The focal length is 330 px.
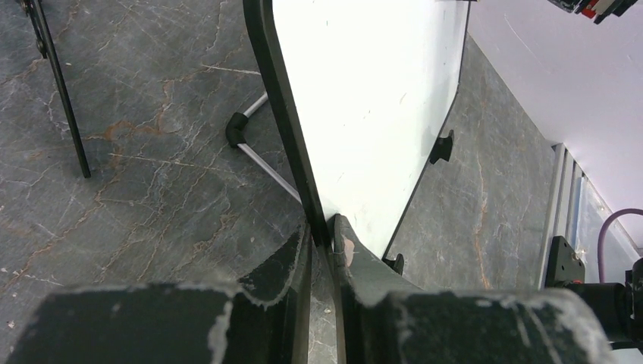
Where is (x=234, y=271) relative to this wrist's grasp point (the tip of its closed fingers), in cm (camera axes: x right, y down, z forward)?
(-5.6, 3.6, 5.5)

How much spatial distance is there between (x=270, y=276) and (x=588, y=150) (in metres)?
0.674

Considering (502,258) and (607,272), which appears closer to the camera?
(502,258)

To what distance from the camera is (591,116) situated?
0.521 metres

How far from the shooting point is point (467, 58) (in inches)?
18.46

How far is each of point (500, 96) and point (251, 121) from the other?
16.30 inches

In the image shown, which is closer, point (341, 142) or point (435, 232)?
point (341, 142)

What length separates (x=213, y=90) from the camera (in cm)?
23.2

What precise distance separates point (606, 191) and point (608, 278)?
16.8 cm

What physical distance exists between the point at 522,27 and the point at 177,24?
0.489 meters

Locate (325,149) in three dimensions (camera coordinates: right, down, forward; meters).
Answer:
(0.000, -0.012, 0.118)

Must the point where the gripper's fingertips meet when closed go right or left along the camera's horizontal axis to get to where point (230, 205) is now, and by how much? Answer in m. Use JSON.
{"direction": "left", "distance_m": 0.061}

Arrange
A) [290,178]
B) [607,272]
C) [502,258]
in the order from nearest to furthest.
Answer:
[290,178]
[502,258]
[607,272]

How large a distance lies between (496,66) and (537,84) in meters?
0.074

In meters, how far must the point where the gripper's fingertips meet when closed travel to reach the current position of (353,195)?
0.020

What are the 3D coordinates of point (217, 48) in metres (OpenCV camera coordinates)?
(-0.082, -0.100, 0.243)

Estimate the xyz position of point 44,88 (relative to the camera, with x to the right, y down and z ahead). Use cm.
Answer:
(-15.4, -5.2, 17.7)

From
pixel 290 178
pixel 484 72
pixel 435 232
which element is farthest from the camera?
pixel 484 72

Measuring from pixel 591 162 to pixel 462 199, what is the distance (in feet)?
1.271

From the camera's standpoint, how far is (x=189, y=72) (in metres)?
0.226

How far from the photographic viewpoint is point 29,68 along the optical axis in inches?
6.91

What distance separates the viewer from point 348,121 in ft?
0.420

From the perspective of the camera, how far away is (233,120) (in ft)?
0.759

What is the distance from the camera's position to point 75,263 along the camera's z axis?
163 millimetres

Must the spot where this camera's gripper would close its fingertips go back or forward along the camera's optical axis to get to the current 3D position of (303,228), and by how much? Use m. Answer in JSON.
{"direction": "back", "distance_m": 0.026}

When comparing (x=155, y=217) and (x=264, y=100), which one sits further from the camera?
(x=264, y=100)

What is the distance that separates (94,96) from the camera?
18.9cm
